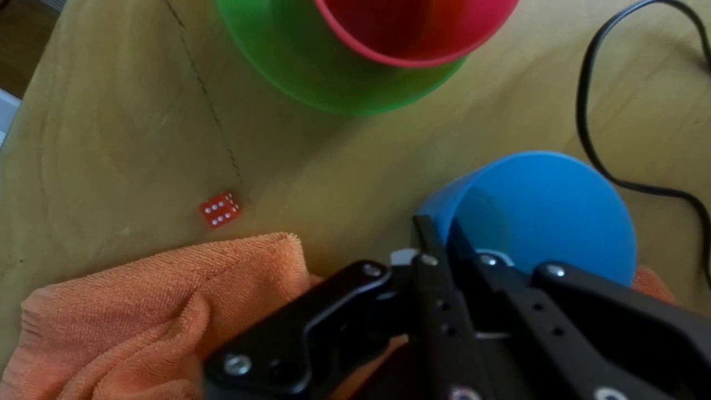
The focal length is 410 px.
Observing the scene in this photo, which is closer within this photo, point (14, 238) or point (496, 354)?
point (496, 354)

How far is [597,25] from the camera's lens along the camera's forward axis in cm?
22.3

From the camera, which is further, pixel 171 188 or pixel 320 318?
pixel 171 188

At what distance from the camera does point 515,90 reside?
9.01 inches

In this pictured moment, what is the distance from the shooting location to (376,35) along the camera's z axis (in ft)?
0.703

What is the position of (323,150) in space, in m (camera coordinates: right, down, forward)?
(-0.020, -0.029, 0.230)

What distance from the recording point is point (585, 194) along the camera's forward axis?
17.4cm

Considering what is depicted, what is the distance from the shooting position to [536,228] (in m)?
0.199

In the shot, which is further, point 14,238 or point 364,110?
point 14,238

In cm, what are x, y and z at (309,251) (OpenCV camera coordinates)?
(-2.9, 3.0, 24.3)

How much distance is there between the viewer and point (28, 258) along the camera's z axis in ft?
0.766

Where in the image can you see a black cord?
[581,114]

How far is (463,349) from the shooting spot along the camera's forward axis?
0.081 m

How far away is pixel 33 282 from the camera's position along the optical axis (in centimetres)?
23.7

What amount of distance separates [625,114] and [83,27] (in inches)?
11.73

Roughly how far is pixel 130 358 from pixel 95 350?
0.172ft

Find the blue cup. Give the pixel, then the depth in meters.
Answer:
(555, 205), 0.187 meters

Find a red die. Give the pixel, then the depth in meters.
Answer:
[219, 209], 0.220 meters

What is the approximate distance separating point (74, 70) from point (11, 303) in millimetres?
142

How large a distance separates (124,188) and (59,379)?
123 millimetres
